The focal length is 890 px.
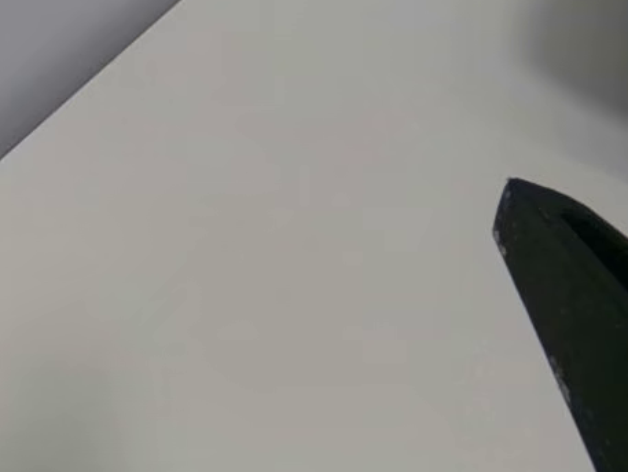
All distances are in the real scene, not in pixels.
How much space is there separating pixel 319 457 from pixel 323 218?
0.12 meters

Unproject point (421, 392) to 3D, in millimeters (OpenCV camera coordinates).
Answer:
(37, 57, 340)

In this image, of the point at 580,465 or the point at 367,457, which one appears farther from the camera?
the point at 580,465

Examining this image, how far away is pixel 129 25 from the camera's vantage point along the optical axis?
470 mm

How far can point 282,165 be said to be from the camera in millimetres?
406

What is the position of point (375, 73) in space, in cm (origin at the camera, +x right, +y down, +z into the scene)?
(2.9, -8.3, 47.3)

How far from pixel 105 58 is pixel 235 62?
7.0 centimetres

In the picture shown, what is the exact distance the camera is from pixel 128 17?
46.1 cm

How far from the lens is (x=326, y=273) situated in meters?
0.37

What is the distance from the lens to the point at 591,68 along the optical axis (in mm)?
522

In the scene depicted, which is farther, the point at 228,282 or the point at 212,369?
the point at 228,282

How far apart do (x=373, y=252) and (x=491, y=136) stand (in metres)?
0.11

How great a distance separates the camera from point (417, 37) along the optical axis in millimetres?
506

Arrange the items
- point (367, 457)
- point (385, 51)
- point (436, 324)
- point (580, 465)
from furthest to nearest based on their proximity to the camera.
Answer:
point (385, 51)
point (436, 324)
point (580, 465)
point (367, 457)

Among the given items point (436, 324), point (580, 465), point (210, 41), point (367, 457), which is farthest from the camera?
point (210, 41)

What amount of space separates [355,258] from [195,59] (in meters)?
0.14

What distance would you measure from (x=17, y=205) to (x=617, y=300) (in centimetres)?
28.9

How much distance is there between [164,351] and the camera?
321mm

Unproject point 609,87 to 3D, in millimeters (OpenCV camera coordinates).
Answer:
(150, -78, 512)

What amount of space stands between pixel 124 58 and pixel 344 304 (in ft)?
0.56

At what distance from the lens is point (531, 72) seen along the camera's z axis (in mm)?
507

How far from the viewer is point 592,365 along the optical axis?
0.11m

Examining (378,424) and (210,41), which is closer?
(378,424)
